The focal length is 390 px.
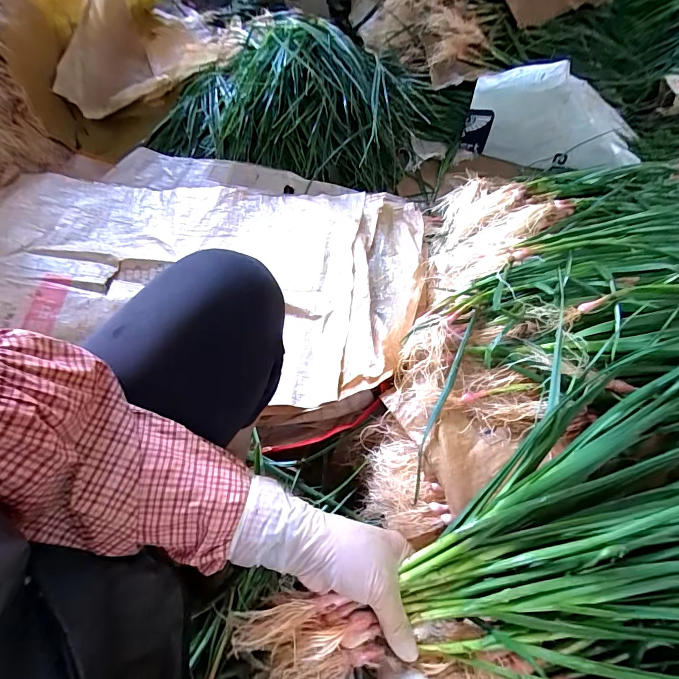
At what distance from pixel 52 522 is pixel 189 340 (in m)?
0.17

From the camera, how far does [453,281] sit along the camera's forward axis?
624mm

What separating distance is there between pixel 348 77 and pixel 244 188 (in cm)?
37.4

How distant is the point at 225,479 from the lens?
0.32 m

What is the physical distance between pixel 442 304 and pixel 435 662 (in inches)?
16.38

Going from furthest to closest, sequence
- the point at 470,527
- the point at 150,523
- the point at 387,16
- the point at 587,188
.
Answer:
the point at 387,16 → the point at 587,188 → the point at 470,527 → the point at 150,523

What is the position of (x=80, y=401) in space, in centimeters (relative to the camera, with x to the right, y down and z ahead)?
(-17.7, 4.2, 26.9)

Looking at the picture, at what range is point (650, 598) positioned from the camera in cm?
33.4

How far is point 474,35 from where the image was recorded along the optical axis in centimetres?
109.8

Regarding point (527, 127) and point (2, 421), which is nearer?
point (2, 421)

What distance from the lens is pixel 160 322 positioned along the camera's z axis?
345mm

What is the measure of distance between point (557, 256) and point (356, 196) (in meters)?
0.50

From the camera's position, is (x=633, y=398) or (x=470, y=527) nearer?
(x=470, y=527)

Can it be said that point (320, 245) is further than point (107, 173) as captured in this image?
No

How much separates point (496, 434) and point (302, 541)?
0.958 feet

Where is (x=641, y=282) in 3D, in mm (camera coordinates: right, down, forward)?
(402, -75, 524)

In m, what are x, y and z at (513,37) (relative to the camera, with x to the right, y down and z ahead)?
(0.499, -0.867, 1.132)

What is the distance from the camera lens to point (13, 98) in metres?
0.88

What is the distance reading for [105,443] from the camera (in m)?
0.29

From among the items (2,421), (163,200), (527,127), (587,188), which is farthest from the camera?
(527,127)

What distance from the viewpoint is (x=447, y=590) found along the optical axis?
33.7cm

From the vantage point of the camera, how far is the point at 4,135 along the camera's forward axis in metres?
0.86

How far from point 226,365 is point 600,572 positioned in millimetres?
373
